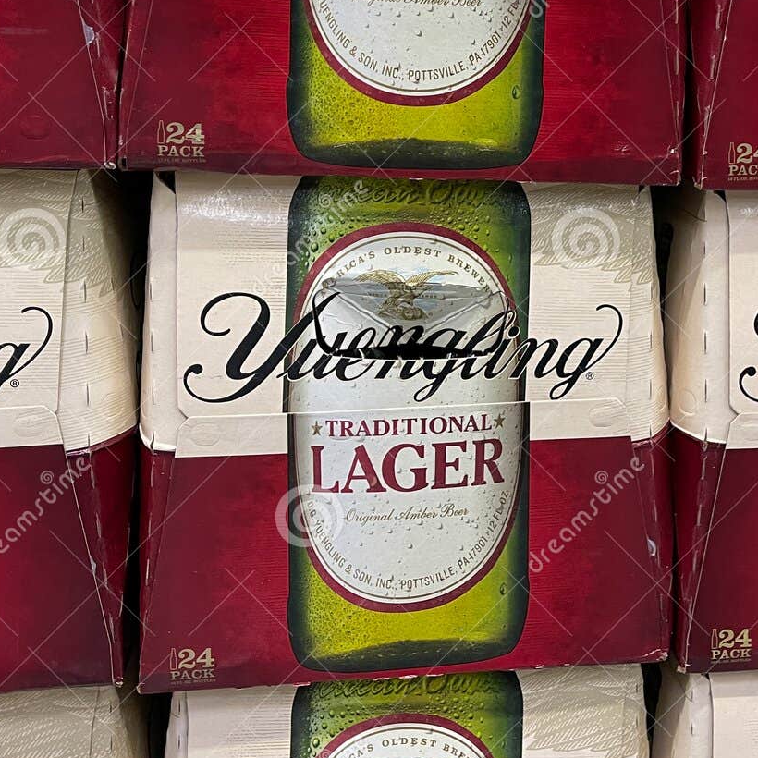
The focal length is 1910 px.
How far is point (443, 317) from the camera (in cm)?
94.3
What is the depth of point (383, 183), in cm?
92.3
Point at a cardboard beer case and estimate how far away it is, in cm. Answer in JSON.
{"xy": [398, 429], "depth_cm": 93.7}
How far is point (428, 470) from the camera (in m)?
0.943
